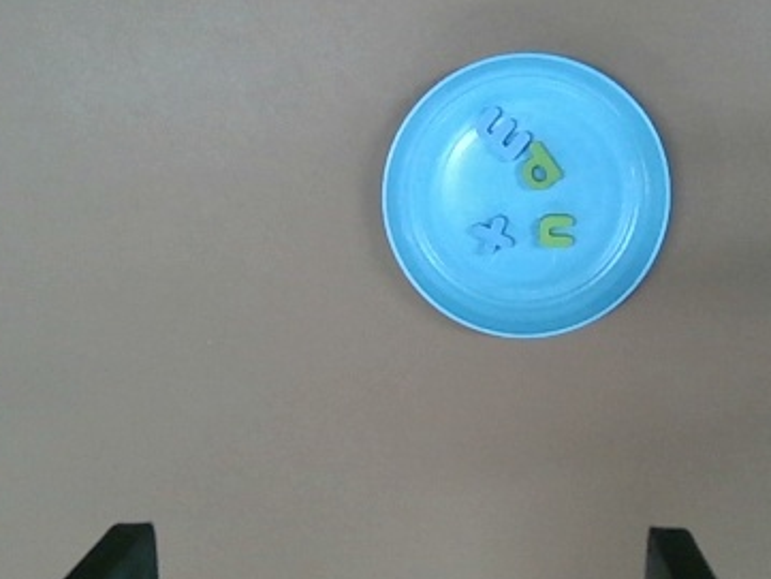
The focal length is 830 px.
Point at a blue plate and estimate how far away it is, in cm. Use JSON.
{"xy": [524, 193], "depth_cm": 59.6}
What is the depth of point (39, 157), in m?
0.612
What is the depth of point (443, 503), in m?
0.654
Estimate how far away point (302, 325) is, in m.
0.629
